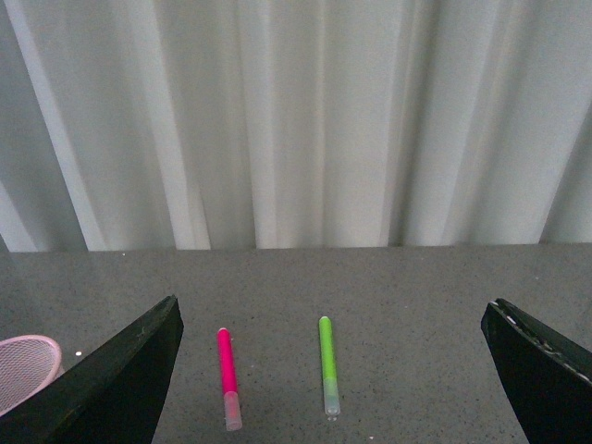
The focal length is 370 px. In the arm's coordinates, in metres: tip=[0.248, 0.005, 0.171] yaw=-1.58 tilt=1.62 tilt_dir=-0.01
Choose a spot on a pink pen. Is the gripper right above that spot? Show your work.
Pink pen: at (225, 346)
Where the gripper would land: below the picture
Error right in the picture ≈ -0.103 m
Error up in the picture ≈ 0.247 m
Picture right, in the arm's axes = (cos(yaw), sin(yaw)) = (cos(-1.58), sin(-1.58)) = (-0.009, -1.000)
Picture up, in the arm's axes = (-sin(yaw), cos(yaw)) = (1.000, -0.009)
Move = error right × picture right + error up × picture up = -0.103 × (-0.009, -1.000) + 0.247 × (1.000, -0.009) = (0.248, 0.101) m
Goal = tip + move = (0.248, 0.005) + (0.248, 0.101) = (0.496, 0.106) m
Length of the move = √(0.248² + 0.101²) = 0.268 m
Lined up (within 0.02 m)? 0.268 ≥ 0.02, so no
